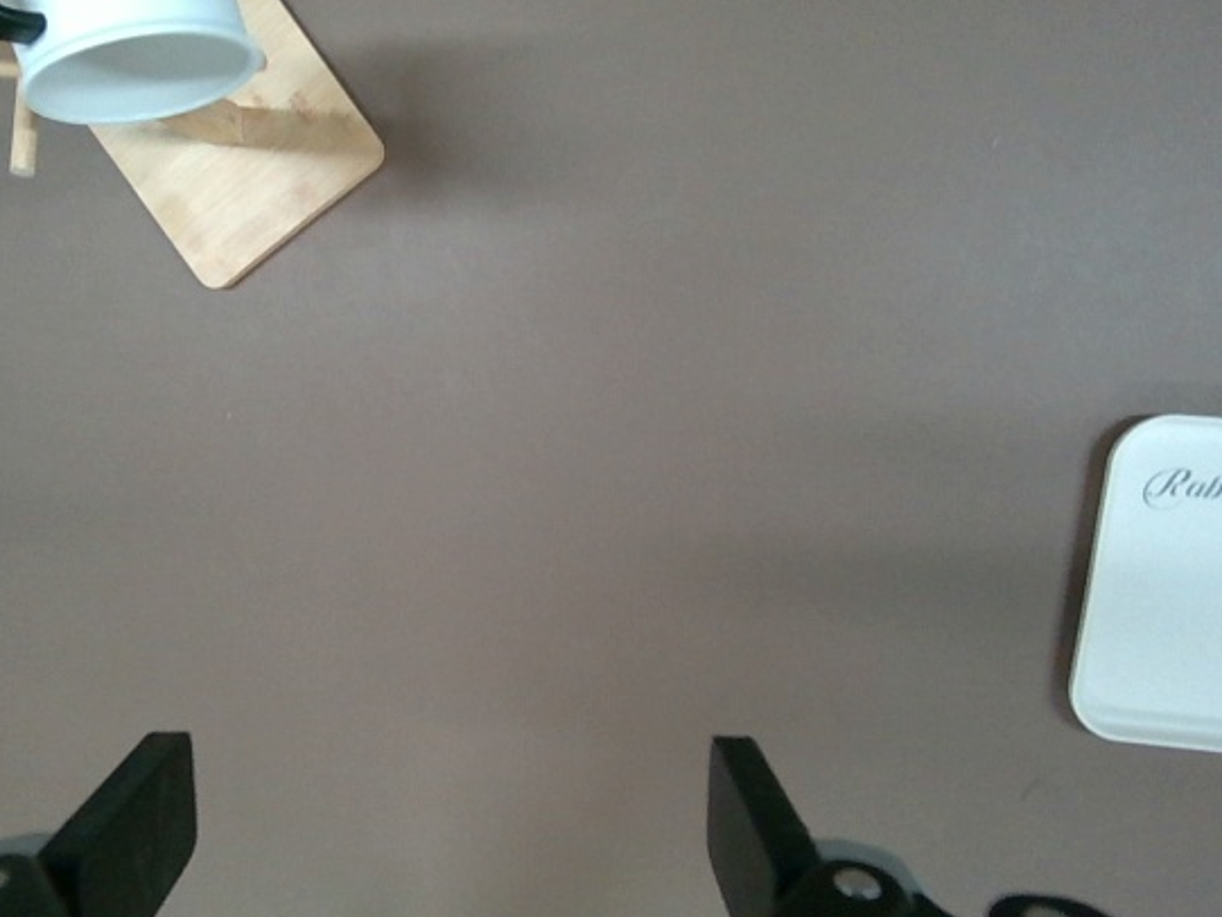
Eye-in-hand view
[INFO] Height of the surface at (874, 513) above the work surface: 0.0 centimetres
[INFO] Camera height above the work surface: 60.5 centimetres
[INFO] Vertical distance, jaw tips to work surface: 45.4 centimetres
